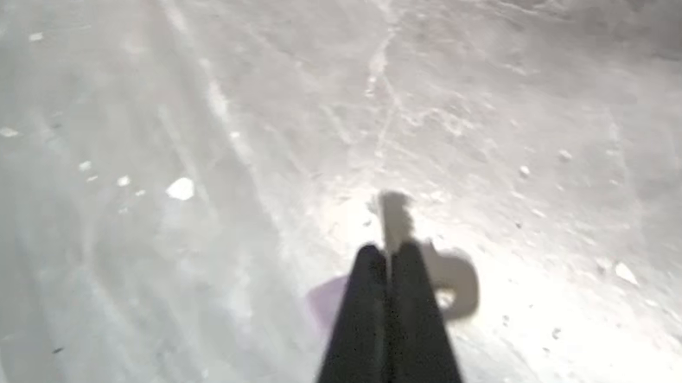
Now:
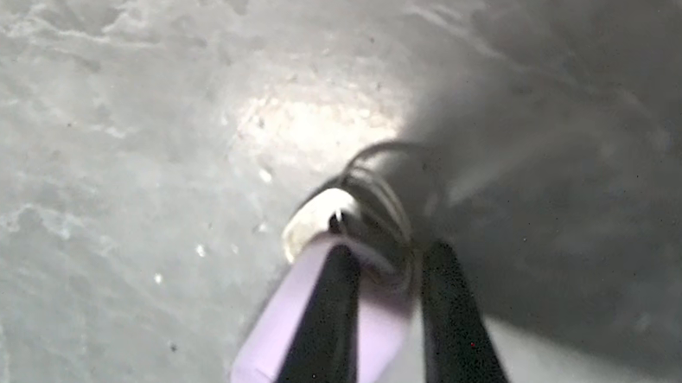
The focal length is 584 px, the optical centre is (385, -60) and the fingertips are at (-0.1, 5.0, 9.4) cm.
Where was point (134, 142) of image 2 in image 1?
[533, 79]
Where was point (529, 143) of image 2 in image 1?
out of view
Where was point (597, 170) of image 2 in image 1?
out of view
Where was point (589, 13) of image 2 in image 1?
out of view
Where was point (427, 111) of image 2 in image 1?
out of view
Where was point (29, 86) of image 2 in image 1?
[465, 32]
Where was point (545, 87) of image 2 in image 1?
out of view
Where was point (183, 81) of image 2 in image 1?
[582, 46]
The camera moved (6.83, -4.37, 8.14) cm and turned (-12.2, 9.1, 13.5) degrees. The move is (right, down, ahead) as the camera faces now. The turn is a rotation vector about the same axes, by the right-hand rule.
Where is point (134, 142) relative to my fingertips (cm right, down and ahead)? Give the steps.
Match in image 1: (533, 79)
Lens distortion: small
Corrected for the turn = (533, 79) rotated by (12.2, -9.1, -13.5) degrees = (448, -75)
Shift in x = 448 − 134 = 314 px
Pixels from centre = 448 − 385 = 63 px
Depth = (focal length × move right − pixels from centre × move ahead) / shift = (584 × 6.83 − 63 × 8.14) / 314 = (3988.72 − 512.82) / 314 = 3475.9 / 314 = 11.1 cm
Right of the camera ≈ -4.8 cm
Down from the camera ≈ 3.6 cm
From the fingertips = (right, down, depth) − fingertips = (-4.8, 3.6, 11.1) − (-0.1, 5.0, 9.4) = (-4.7, -1.4, 1.7) cm
Between the fingers? no
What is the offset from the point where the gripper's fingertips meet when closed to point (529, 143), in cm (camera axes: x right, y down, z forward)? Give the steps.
Match in image 1: out of view, so can't triangulate
Estimated depth ≈ 8.8 cm
Right of the camera ≈ 2.2 cm
Down from the camera ≈ 2.9 cm
From the fingertips = (right, down, depth) − fingertips = (2.2, 2.9, 8.8) − (-0.1, 5.0, 9.4) = (2.3, -2.1, -0.6) cm
Between the fingers? no
